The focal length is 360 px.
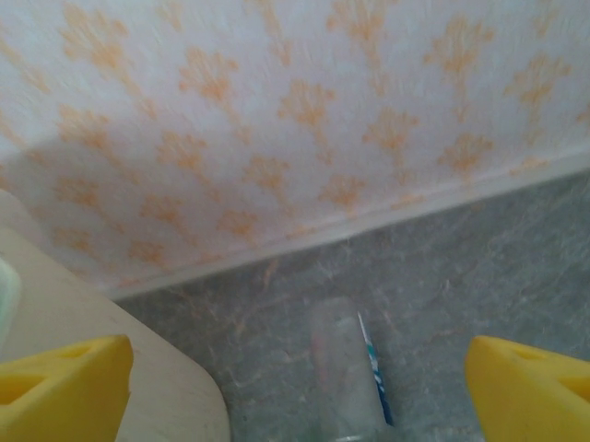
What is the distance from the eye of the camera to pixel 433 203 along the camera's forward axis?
0.43 metres

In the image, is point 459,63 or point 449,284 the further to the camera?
point 449,284

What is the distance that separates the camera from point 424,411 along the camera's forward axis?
0.967 feet

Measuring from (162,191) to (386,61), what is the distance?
0.28m

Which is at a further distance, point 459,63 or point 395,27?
point 459,63

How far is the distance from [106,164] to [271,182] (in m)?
0.18

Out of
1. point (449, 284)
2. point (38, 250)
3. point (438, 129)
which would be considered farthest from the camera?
point (438, 129)

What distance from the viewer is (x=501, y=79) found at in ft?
1.11

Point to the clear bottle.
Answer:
[342,378]

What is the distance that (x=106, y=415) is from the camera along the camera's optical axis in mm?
82

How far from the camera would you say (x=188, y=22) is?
29.0 centimetres

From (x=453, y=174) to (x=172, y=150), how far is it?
0.32m

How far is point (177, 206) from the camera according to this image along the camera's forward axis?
443 millimetres

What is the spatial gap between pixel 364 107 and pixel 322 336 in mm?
221

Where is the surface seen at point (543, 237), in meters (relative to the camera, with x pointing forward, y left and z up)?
(0.347, -0.238, -0.019)

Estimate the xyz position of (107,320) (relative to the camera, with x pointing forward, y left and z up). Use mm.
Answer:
(250, 134, -72)

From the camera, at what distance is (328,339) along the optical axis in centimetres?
30.8

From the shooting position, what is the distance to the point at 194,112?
350 mm
